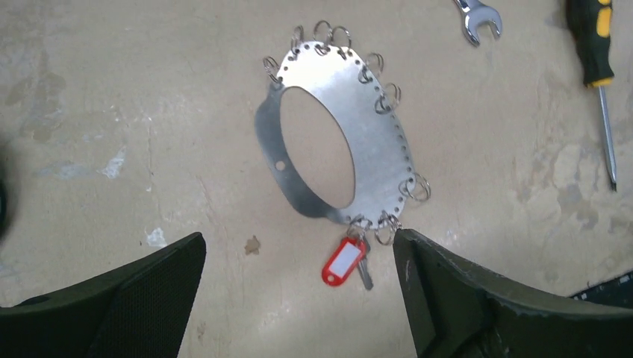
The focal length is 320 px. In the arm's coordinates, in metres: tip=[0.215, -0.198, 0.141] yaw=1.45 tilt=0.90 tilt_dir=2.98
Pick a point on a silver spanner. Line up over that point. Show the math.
Silver spanner: pixel (491, 18)
Going straight down, the gripper lands at: (302, 217)
Gap right in the picture ≈ 0.170 m
Gap up in the picture ≈ 0.181 m
Picture right, in the arm's axes = (cos(yaw), sin(yaw)) = (cos(1.45), sin(1.45)) = (0.121, 0.993)
Picture up, in the arm's axes = (-sin(yaw), cos(yaw)) = (-0.993, 0.121)
Move = gap right · picture right + gap up · picture up = 0.170 · (0.121, 0.993) + 0.181 · (-0.993, 0.121) = (-0.159, 0.191) m
New position = tip + move = (0.215, -0.198) + (-0.159, 0.191) = (0.056, -0.007) m
Distance to move = √((-0.159)² + 0.191²) = 0.249 m
Lined up before the move (within 0.02 m)? 0.249 ≥ 0.02, so no
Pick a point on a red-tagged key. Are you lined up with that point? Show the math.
Red-tagged key: pixel (341, 264)
Going straight down, the gripper lands at: (302, 217)
Gap right in the picture ≈ 0.033 m
Gap up in the picture ≈ -0.039 m
Picture right, in the arm's axes = (cos(yaw), sin(yaw)) = (cos(1.45), sin(1.45)) = (0.121, 0.993)
Picture up, in the arm's axes = (-sin(yaw), cos(yaw)) = (-0.993, 0.121)
Move = gap right · picture right + gap up · picture up = 0.033 · (0.121, 0.993) + (-0.039) · (-0.993, 0.121) = (0.043, 0.028) m
New position = tip + move = (0.215, -0.198) + (0.043, 0.028) = (0.258, -0.170) m
Distance to move = √(0.043² + 0.028²) = 0.051 m
Lined up (within 0.02 m)? 0.051 ≥ 0.02, so no
